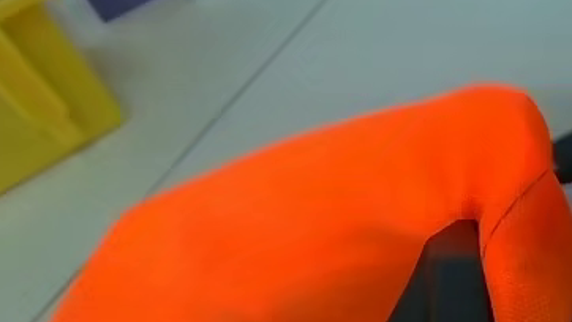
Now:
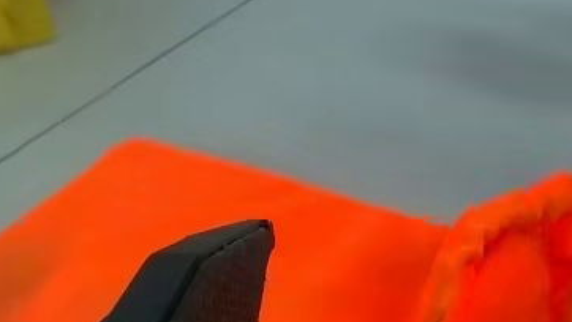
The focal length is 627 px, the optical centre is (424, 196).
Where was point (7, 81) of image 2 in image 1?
[84, 181]
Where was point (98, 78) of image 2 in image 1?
[159, 160]
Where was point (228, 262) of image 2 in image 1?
on the gripper
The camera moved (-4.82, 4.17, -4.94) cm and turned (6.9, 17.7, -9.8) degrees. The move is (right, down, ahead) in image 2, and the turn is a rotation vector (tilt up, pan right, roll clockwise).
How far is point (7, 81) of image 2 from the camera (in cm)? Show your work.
In image 1: (84, 181)
Lens distortion: too large to triangulate
Depth by eye: about 27.1 cm
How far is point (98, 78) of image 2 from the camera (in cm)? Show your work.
In image 1: (159, 160)
Lens distortion: small
Without the rotation = (159, 160) rotated by (-6.9, -17.7, 9.8) degrees = (-104, 164)
Shift in x = -104 - 98 = -202 px
Pixels from centre = -104 - 424 = -528 px
Depth = (focal length * move right - pixels from centre * move ahead) / shift = (627 * (-4.82) - (-528) * (-4.94)) / (-202) = (-3022.14 - 2608.32) / (-202) = -5630.46 / (-202) = 27.9 cm
